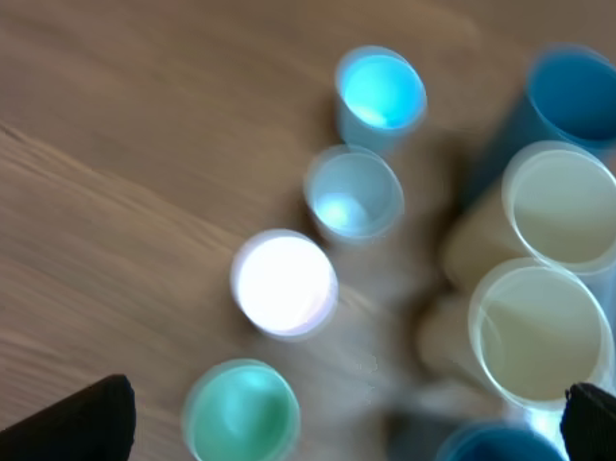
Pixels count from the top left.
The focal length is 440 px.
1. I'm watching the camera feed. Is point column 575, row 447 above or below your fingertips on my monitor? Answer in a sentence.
Point column 575, row 447 appears below the fingertips in the image.
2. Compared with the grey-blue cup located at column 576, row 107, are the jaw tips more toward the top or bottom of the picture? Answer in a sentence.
The jaw tips are closer to the bottom edge than the grey-blue cup located at column 576, row 107.
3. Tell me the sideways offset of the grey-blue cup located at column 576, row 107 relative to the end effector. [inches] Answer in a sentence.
It comes to 7.5 inches right.
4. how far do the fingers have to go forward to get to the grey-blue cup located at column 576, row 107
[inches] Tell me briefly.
Roughly 12.3 inches ahead of the tips.
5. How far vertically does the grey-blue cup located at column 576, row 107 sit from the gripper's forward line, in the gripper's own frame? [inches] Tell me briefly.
Roughly 0.5 inches up.
